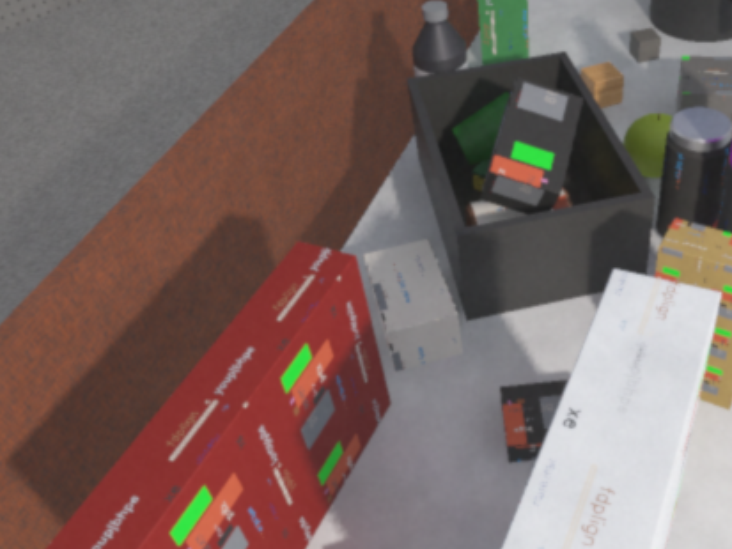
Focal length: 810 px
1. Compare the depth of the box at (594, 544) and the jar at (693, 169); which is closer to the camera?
The box.
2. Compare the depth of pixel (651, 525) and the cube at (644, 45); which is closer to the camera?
Pixel (651, 525).
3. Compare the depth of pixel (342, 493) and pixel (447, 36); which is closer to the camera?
Pixel (342, 493).
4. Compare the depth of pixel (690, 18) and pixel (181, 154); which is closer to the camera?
Pixel (181, 154).
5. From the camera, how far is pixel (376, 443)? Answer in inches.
29.8 inches.
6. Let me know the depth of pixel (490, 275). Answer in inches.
31.8 inches.
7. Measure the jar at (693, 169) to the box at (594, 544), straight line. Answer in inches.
22.6 inches.
